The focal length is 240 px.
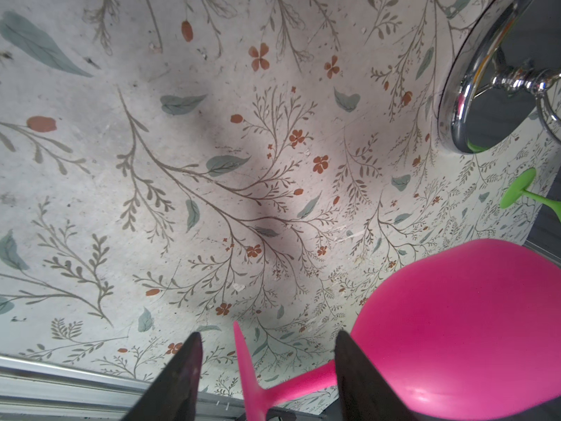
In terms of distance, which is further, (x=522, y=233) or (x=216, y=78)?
(x=522, y=233)

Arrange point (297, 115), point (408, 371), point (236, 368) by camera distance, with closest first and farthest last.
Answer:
point (408, 371), point (297, 115), point (236, 368)

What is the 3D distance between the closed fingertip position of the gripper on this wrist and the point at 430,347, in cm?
7.7

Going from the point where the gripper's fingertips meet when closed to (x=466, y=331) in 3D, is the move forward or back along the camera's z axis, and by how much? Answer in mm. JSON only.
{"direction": "forward", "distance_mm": 17}

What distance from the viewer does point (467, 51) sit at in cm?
21.3

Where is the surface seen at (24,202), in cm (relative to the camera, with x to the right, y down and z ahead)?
(-14.2, -0.4, 12.2)

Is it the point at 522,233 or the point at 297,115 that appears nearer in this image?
the point at 297,115

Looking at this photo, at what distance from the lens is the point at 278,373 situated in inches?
15.44

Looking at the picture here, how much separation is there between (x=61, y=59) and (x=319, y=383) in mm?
193

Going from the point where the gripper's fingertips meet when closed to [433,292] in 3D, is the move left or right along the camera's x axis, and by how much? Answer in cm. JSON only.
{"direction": "right", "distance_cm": 8.1}

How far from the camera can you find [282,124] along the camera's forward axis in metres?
0.171

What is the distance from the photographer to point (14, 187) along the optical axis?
0.117 m

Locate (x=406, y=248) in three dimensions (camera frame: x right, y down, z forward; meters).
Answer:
(0.188, 0.053, 0.366)

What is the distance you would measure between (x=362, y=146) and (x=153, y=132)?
6.71 inches

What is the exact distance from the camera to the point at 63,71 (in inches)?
4.15

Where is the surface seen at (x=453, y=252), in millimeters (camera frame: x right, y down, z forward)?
(94, 21, 135)

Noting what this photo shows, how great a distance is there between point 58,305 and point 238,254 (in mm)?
135

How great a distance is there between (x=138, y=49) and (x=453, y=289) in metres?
0.190

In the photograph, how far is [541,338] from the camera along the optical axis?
0.355ft

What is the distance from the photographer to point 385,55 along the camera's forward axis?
0.182m

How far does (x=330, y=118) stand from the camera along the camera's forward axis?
7.41 inches

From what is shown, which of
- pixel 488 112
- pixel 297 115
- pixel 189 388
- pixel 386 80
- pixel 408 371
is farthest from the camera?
pixel 488 112

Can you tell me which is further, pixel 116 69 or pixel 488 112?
pixel 488 112

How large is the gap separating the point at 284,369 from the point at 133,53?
17.07 inches

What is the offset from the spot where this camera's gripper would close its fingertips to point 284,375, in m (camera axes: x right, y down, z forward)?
(0.012, 0.216, 0.314)

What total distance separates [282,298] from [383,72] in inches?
9.25

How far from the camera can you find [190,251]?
7.48 inches
